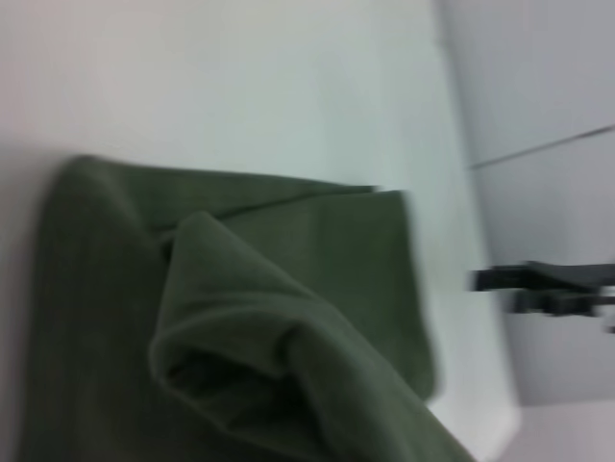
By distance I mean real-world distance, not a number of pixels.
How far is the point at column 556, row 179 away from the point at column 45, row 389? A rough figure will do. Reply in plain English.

Looks like 796 mm.

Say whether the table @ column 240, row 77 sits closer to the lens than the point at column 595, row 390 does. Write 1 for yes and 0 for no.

1

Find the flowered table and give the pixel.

I'd need a view that shows the flowered table, and this one doesn't.

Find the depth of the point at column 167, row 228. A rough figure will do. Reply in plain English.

The depth is 308 mm.

